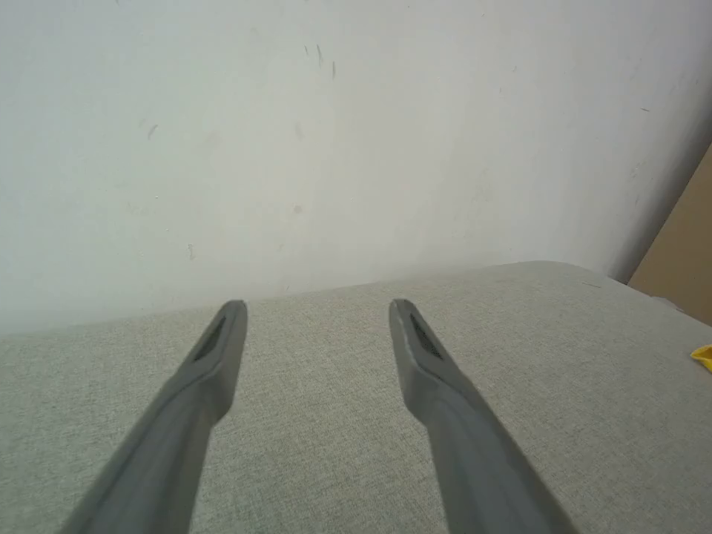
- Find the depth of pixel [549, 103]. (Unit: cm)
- 56.7 cm
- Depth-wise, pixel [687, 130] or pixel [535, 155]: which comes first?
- pixel [535, 155]
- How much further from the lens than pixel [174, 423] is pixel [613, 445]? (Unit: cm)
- 15.0 cm
